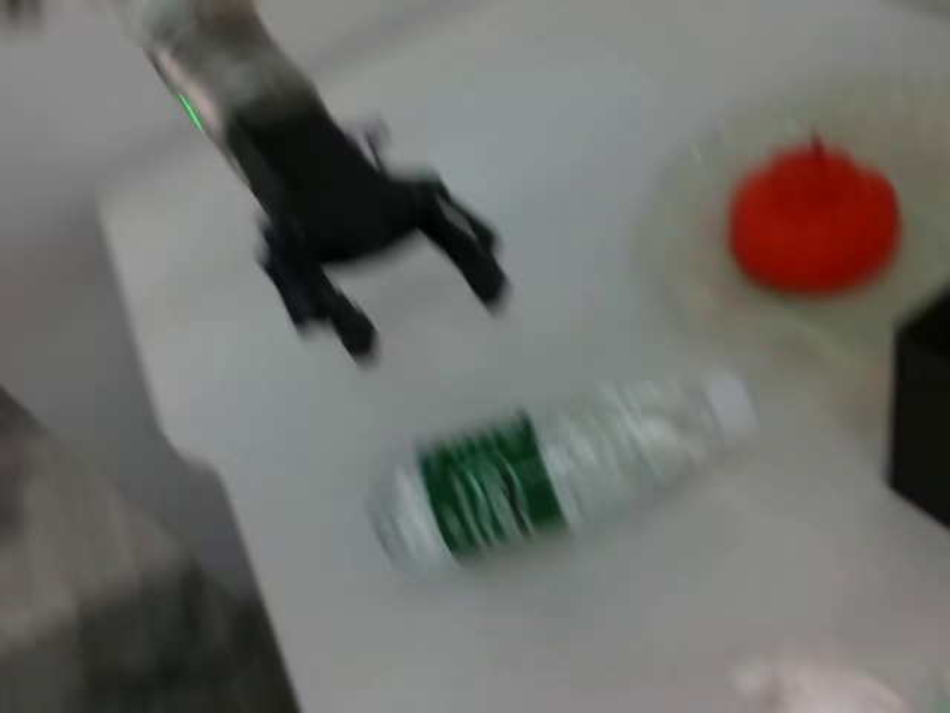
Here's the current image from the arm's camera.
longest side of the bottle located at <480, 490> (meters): 0.184
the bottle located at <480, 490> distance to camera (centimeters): 40.2
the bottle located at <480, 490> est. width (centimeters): 5.5
